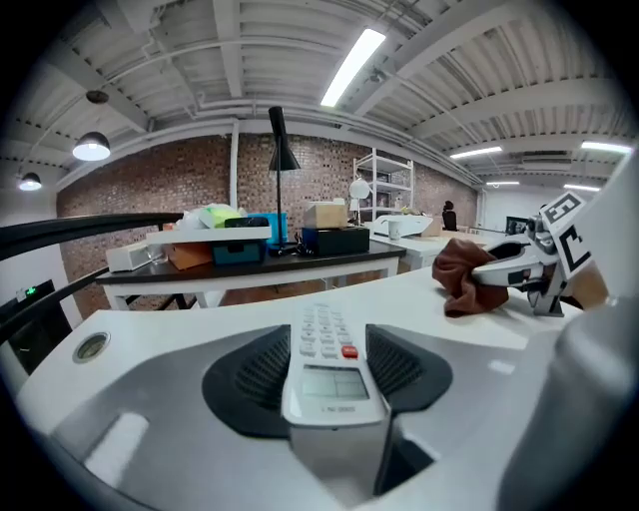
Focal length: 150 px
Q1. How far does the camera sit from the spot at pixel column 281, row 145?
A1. Its depth is about 477 mm.

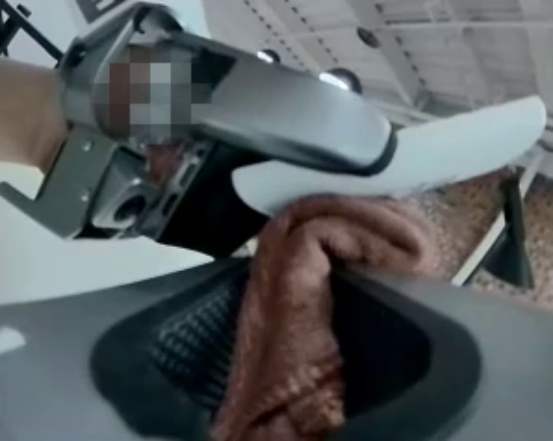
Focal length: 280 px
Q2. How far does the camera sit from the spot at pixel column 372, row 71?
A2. Its depth is about 3823 mm.

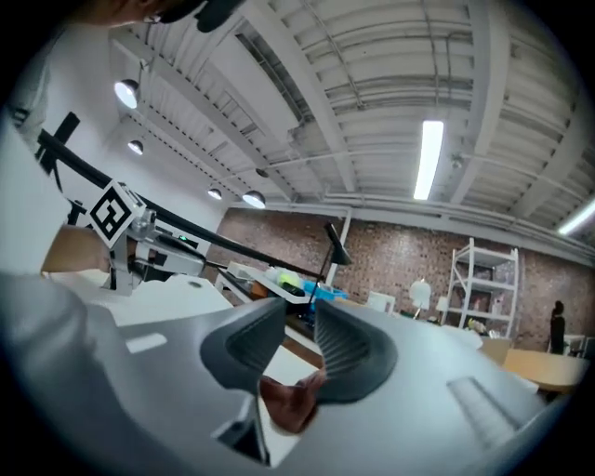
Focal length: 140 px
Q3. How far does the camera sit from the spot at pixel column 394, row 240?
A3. Its depth is about 2327 mm.

